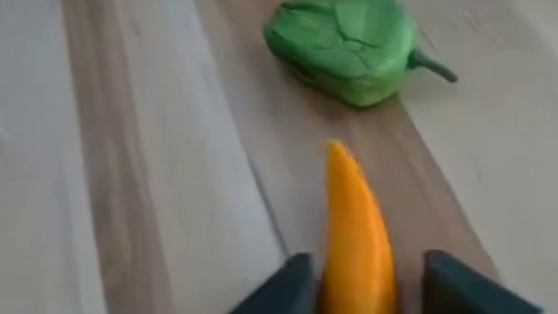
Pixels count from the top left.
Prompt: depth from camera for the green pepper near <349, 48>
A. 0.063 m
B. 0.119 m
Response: B.

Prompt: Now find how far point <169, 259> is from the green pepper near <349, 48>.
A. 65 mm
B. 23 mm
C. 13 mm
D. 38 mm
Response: A.

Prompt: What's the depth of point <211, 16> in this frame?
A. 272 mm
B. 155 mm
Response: B.

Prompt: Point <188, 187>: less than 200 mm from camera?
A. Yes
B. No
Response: A.

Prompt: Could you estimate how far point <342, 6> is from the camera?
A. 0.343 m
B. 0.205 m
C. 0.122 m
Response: C.

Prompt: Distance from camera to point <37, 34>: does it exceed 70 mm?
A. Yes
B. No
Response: A.

